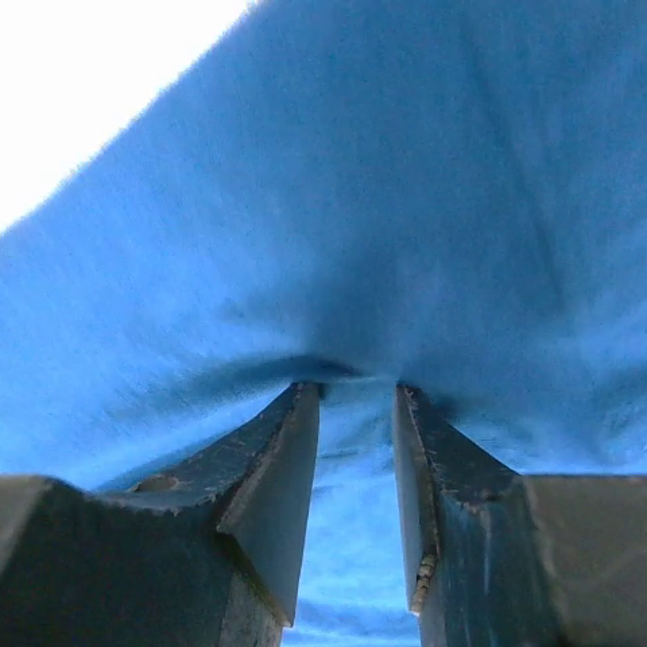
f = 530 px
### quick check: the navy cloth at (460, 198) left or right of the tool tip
right

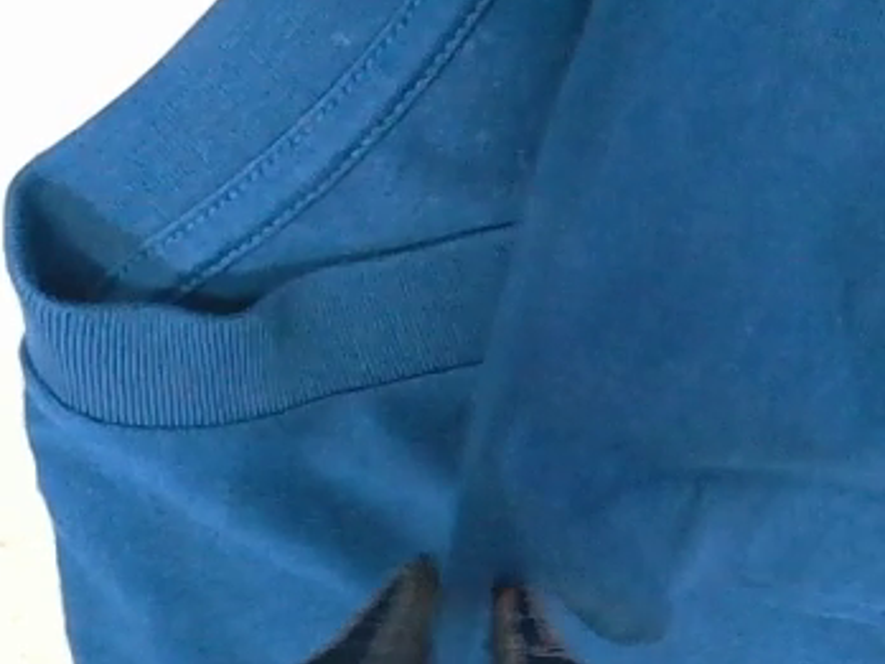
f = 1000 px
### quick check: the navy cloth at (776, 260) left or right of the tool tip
right

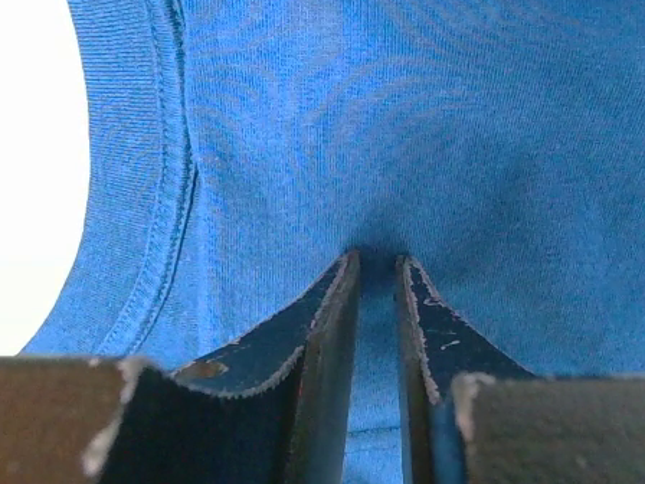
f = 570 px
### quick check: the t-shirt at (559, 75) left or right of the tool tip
right

